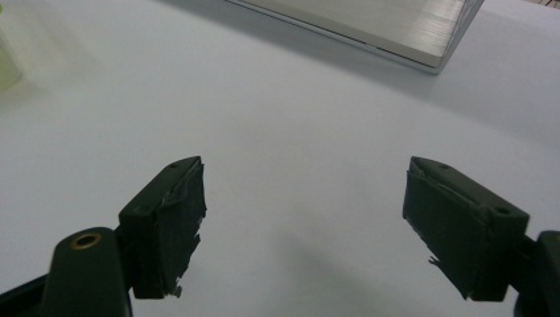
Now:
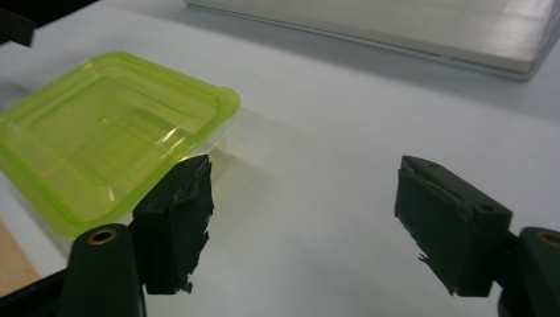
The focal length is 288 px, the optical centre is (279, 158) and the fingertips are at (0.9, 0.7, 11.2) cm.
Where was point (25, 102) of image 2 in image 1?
out of view
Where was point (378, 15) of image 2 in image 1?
out of view
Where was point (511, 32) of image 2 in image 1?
[427, 29]
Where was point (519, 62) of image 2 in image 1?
[431, 57]
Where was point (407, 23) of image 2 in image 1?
[338, 8]
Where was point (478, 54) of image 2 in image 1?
[399, 46]
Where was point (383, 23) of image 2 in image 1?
[316, 5]
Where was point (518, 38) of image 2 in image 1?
[432, 35]
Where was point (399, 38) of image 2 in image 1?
[330, 22]
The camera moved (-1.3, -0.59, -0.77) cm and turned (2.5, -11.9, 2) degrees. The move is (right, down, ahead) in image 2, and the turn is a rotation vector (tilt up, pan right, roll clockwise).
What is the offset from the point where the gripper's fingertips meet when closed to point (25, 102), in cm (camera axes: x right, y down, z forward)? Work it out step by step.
Match in image 1: out of view, so can't triangulate
Estimated depth ≈ 20.0 cm
Right of the camera ≈ -17.8 cm
Down from the camera ≈ -3.9 cm
From the fingertips = (right, down, depth) − fingertips = (-17.8, -3.9, 20.0) − (0.9, 0.7, 11.2) = (-18.7, -4.6, 8.8) cm
Would the fingertips close on that exact spot? no
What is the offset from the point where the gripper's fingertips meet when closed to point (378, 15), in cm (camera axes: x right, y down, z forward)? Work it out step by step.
Match in image 1: out of view, so can't triangulate
Estimated depth ≈ 28.2 cm
Right of the camera = (x − centre x) × depth / focal length = (378 − 279) × 28.2 / 288 = 9.7 cm
Down from the camera = (y − centre y) × depth / focal length = (15 − 158) × 28.2 / 288 = -14.0 cm
From the fingertips = (right, down, depth) − fingertips = (9.7, -14.0, 28.2) − (0.9, 0.7, 11.2) = (8.8, -14.7, 17.0) cm
Would the fingertips close on that exact spot? no
